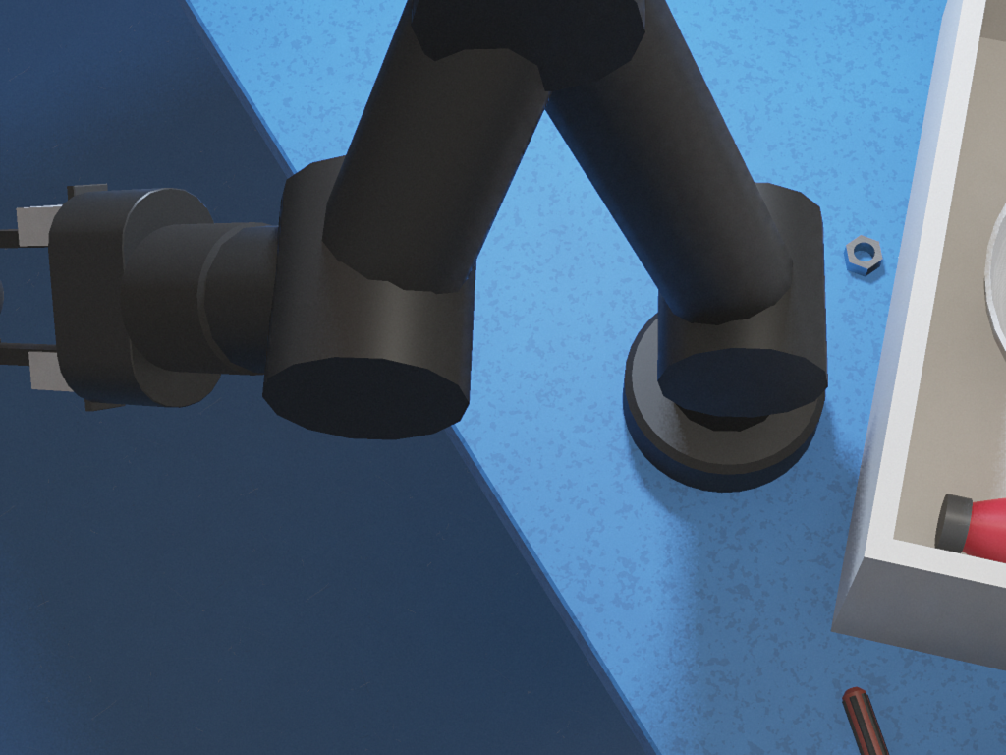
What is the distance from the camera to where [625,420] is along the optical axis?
1.127 meters

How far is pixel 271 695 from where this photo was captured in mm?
1910

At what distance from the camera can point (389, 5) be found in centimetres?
124.7

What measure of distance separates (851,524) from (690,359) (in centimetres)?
17.7

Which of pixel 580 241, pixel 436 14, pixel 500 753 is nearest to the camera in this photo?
pixel 436 14

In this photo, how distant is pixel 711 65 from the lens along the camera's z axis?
4.024ft

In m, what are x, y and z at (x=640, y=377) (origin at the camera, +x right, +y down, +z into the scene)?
(0.074, 0.000, 1.104)

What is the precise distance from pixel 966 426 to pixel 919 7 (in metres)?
0.279

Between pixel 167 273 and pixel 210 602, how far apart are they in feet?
3.635

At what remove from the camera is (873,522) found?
0.977 meters

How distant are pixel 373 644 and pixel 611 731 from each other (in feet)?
0.785

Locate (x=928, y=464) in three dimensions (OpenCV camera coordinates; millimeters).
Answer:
(234, 48, 1115)

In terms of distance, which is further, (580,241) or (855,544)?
(580,241)

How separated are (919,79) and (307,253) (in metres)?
0.540

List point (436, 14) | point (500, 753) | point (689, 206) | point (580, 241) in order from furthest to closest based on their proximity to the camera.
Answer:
point (500, 753), point (580, 241), point (689, 206), point (436, 14)

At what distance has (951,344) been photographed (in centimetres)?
114.5

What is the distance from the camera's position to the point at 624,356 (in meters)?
1.148

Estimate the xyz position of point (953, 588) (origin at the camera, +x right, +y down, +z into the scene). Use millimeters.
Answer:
(217, 102, 980)

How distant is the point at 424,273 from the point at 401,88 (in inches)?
3.01

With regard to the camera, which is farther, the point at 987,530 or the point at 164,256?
the point at 987,530

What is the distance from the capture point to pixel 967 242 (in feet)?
3.843

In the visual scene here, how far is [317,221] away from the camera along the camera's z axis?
81.5 cm

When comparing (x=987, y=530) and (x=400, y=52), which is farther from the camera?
(x=987, y=530)
